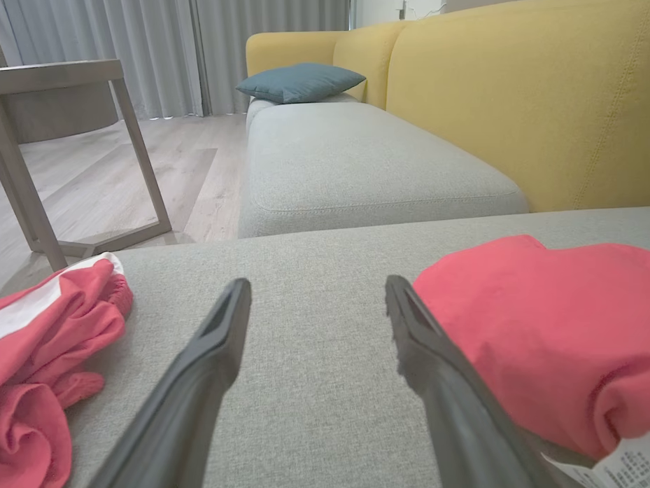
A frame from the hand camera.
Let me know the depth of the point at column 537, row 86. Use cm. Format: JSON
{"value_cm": 69.8}

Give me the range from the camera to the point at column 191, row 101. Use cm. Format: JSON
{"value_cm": 342.3}

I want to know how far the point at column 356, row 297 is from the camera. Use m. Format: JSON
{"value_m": 0.308}

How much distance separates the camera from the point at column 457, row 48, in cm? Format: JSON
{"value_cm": 98.2}

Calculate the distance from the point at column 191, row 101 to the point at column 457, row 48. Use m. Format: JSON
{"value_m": 3.108}

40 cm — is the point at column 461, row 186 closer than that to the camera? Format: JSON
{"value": false}

